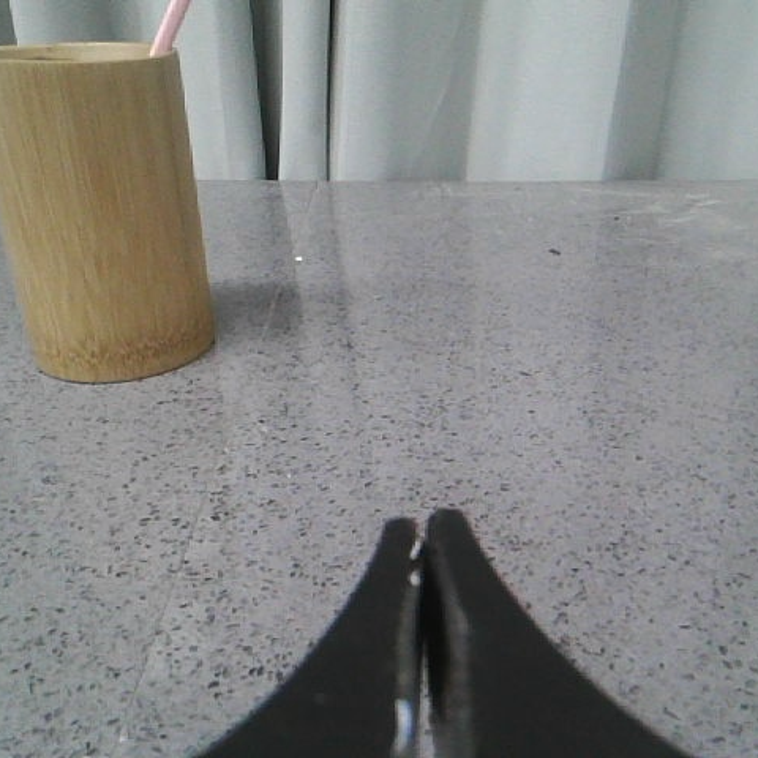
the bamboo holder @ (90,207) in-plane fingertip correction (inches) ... 5.1 left and 0.8 up
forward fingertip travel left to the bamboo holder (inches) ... 7.8
